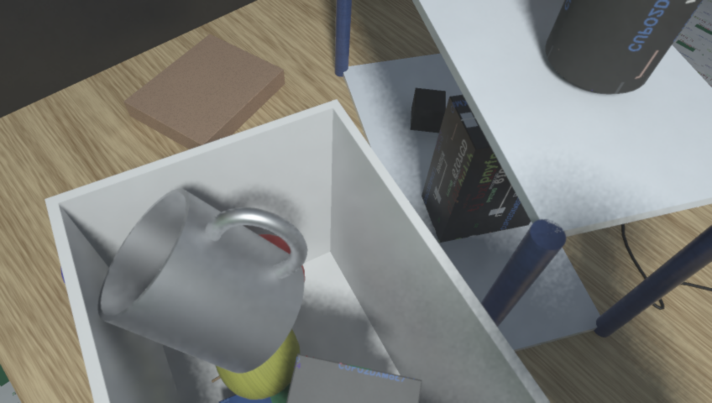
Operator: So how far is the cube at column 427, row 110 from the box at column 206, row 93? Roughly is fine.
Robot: 277 millimetres.
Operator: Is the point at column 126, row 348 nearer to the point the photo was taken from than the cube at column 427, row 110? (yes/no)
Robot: Yes.
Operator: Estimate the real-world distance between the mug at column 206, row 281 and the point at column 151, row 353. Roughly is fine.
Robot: 172 millimetres.
